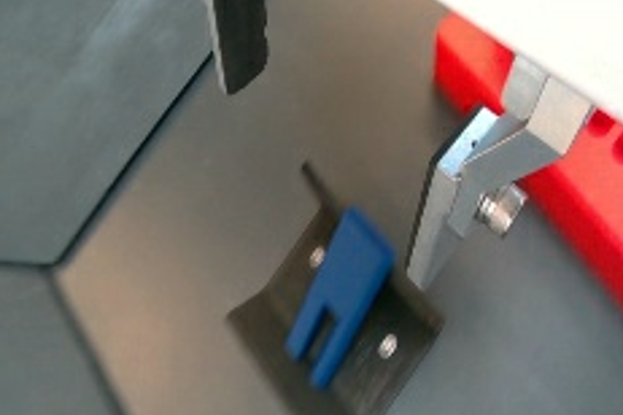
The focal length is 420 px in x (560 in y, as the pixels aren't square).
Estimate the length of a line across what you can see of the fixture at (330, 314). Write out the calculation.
Physical span ≈ 11.7 cm
Opposite edges: (257, 367), (399, 265)
Span in the image = √((399 − 257)² + (367 − 265)²) = 175 px
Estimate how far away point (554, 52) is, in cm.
6.2
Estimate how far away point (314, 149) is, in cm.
36.9
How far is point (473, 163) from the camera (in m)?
0.092
